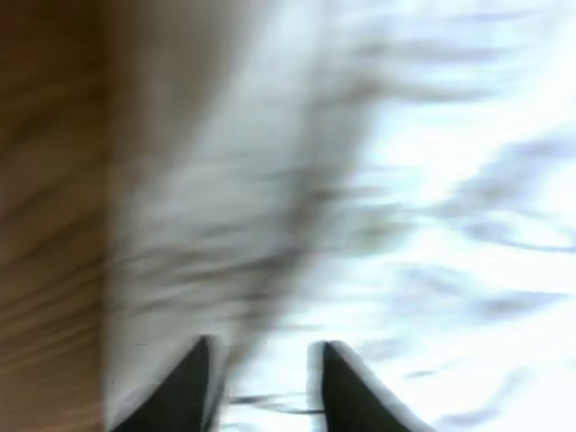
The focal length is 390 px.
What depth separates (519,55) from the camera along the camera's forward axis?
0.12 meters

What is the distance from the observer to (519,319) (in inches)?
7.41

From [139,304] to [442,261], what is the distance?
12.0 cm

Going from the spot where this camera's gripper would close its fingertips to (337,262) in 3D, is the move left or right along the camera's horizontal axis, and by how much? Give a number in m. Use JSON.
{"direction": "right", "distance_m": 0.024}

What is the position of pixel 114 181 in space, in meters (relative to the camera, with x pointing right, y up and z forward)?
(-0.054, 0.011, 0.118)

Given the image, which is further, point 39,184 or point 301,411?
point 301,411

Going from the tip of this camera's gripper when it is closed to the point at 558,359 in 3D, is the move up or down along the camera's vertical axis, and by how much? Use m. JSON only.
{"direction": "down", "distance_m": 0.042}

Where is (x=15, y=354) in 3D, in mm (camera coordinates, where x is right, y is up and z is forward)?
(-106, -54, 144)

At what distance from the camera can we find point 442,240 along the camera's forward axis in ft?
0.51

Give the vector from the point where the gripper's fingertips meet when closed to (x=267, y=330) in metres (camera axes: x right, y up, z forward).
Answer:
(-0.003, -0.014, 0.067)

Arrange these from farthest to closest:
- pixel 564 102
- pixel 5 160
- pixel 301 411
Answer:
pixel 301 411 → pixel 564 102 → pixel 5 160

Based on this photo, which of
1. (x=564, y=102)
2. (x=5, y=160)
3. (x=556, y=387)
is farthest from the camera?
(x=556, y=387)

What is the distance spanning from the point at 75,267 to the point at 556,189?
17.9cm

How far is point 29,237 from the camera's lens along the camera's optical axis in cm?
12.2

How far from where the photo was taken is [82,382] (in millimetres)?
158

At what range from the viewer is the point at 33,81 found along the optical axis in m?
0.10

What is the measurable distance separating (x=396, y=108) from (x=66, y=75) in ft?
0.32

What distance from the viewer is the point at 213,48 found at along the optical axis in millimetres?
105

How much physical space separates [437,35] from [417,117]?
0.02 meters

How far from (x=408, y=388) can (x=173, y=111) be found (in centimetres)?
17.5

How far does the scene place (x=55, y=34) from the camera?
0.10 metres

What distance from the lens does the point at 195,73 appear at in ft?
0.35

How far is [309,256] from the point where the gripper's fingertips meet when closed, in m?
0.06

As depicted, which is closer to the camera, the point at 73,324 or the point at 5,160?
the point at 5,160

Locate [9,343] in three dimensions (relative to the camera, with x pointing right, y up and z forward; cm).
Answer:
(-10.6, -4.8, 14.1)

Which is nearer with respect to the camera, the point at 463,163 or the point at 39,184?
the point at 39,184

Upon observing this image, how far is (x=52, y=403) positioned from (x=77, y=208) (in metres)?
0.10
